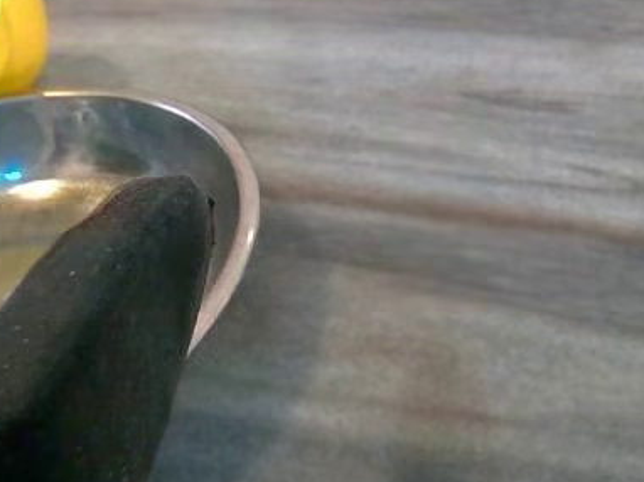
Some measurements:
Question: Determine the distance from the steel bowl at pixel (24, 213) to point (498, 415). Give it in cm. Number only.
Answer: 15.8

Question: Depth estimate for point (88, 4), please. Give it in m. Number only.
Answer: 0.381

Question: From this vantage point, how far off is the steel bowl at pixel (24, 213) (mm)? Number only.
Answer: 225

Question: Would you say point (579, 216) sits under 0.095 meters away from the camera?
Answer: No.

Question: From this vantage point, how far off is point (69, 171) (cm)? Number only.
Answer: 22.8

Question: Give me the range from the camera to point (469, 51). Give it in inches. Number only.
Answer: 11.5

